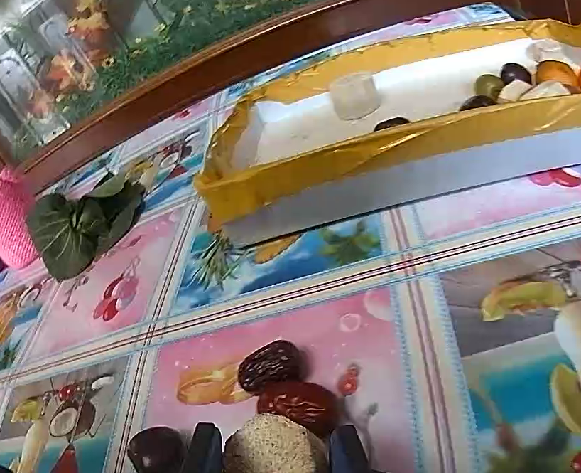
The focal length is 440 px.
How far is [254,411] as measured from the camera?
0.559 ft

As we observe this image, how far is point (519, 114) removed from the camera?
0.187m

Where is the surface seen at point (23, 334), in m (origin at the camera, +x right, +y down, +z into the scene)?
(-0.230, 0.075, 0.319)

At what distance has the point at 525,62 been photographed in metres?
0.317

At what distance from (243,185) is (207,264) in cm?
6.7

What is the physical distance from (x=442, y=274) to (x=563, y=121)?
106mm

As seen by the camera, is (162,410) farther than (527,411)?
Yes

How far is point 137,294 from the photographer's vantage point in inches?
10.92

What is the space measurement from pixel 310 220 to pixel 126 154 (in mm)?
348

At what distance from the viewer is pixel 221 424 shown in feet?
0.562

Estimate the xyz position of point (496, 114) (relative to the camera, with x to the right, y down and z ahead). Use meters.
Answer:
(0.097, -0.062, 0.188)

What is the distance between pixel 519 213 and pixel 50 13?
4.624 feet

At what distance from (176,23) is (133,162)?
906 millimetres

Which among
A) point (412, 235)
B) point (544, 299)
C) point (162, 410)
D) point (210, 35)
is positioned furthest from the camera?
point (210, 35)

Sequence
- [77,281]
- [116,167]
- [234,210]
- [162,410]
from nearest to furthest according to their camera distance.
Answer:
[162,410] < [234,210] < [77,281] < [116,167]

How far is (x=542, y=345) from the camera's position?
0.460ft

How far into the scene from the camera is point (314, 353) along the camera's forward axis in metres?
0.181

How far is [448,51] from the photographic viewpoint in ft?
1.118

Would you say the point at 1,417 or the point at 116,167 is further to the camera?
the point at 116,167

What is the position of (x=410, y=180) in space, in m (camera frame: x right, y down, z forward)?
(0.062, -0.031, 0.220)

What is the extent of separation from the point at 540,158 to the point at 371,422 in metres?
0.163

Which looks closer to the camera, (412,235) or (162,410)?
(162,410)

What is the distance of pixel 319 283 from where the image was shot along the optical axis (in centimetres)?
21.4
